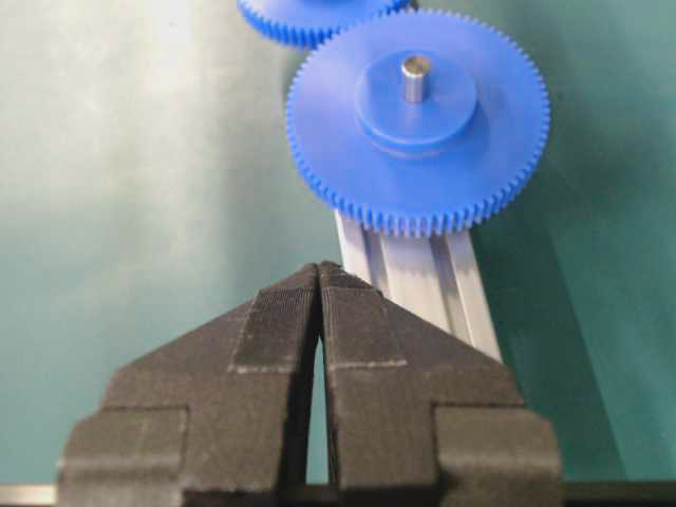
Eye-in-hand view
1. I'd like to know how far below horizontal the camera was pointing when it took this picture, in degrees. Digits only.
64
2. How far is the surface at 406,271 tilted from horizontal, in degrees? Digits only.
2
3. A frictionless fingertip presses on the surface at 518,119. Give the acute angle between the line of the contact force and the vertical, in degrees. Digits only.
2
